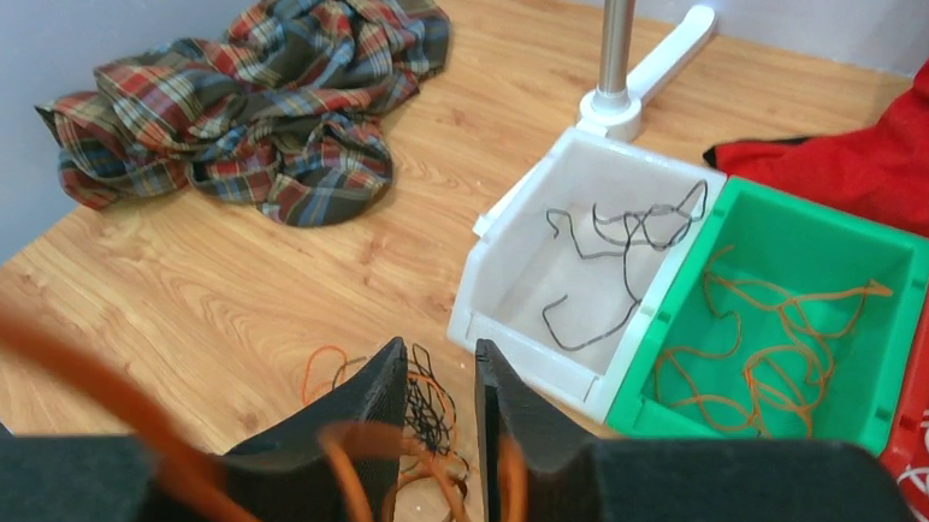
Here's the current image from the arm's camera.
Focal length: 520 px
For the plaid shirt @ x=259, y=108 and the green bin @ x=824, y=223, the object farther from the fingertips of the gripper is the plaid shirt.
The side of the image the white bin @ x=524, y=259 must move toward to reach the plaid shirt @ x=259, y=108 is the left.
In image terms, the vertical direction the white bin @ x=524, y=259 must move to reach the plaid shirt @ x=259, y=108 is up.
